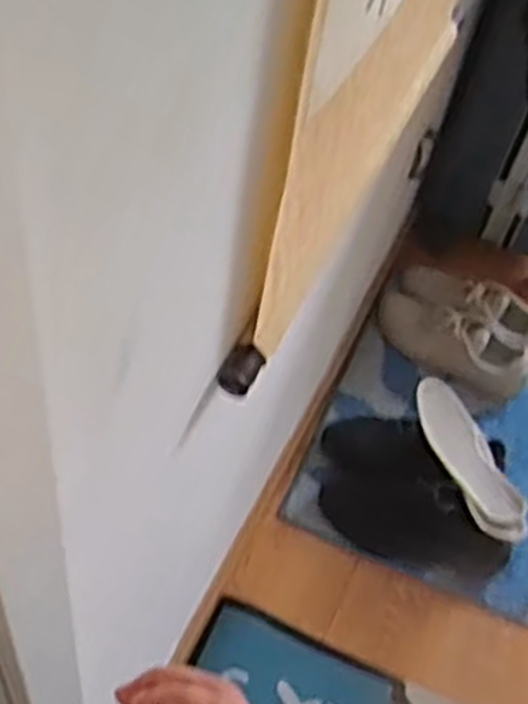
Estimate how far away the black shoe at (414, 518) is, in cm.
144.5
